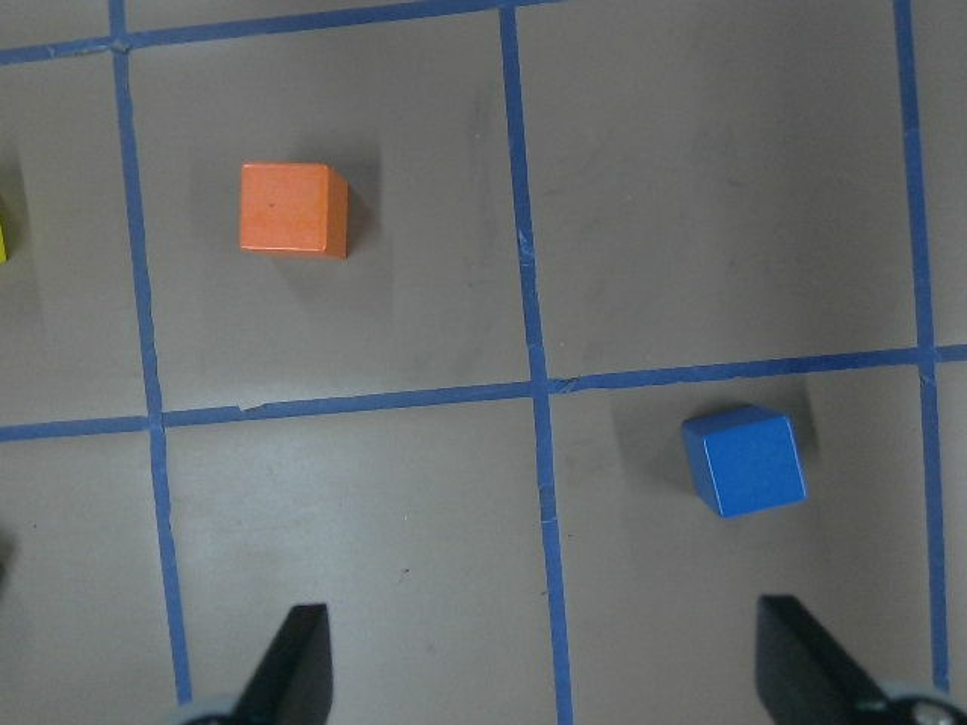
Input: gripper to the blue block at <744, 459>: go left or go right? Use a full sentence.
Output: To center on the blue block at <744, 459>, the arm must translate right.
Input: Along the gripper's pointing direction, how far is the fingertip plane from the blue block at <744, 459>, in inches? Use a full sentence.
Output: The forward distance from the fingertips along the gripper's pointing direction to the blue block at <744, 459> is 8.9 in.
